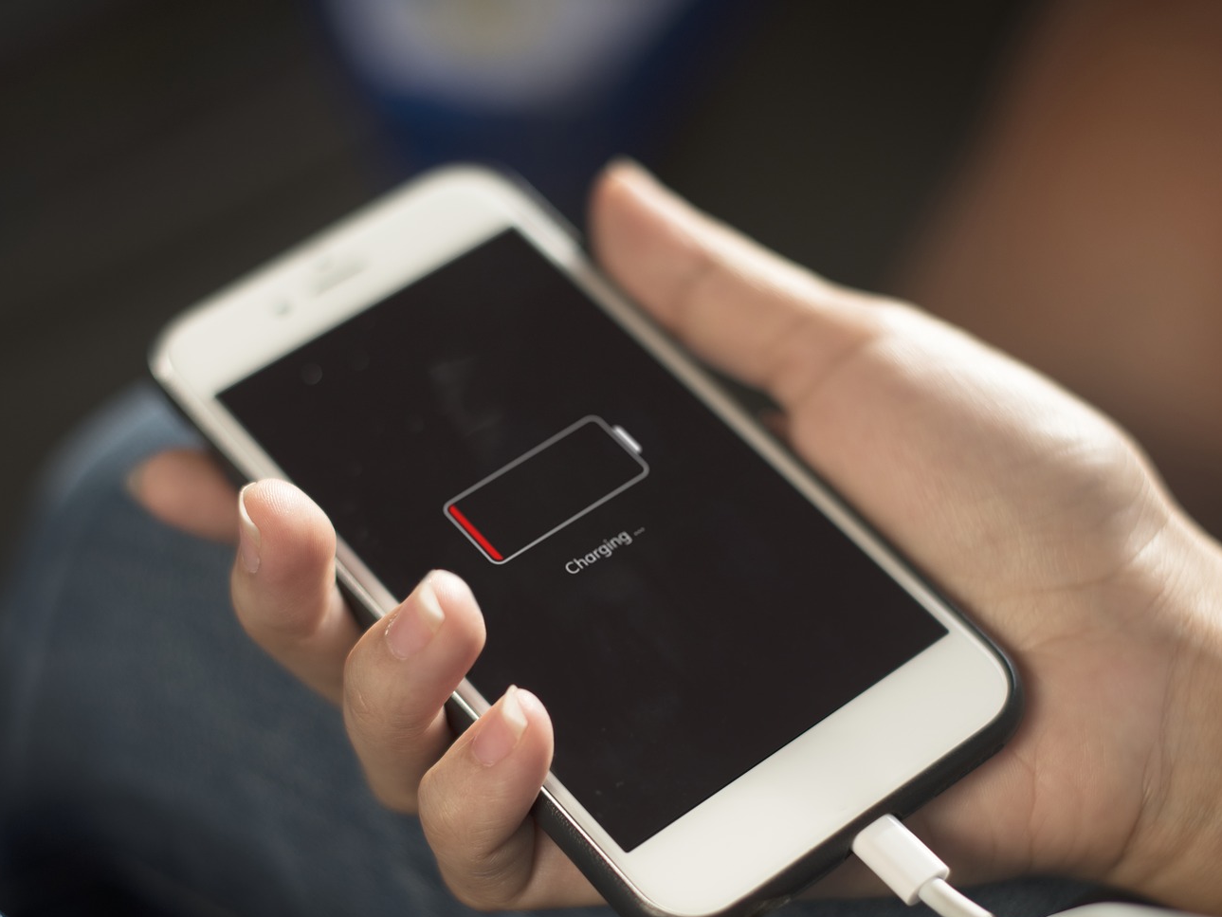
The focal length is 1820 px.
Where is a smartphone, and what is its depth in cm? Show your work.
Position in the image: (597, 547)
Opposite edges: (284, 255), (911, 809)
Size in the image = √((911 - 284)² + (809 - 255)²) = 837 px
Real size ≈ 13.4 cm
Distance = focal length × real size / size in the image = 1820 × 13.4 / 837 = 29.1 cm
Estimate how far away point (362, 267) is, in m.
0.320
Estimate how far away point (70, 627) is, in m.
0.333
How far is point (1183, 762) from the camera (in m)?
0.281
